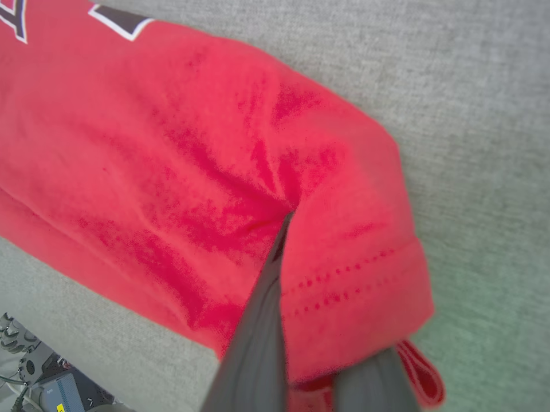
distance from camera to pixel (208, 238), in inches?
4.6

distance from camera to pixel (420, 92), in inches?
3.3

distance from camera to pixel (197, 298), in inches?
4.9

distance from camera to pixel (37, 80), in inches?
6.1

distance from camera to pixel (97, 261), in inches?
6.1

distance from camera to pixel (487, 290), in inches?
3.2

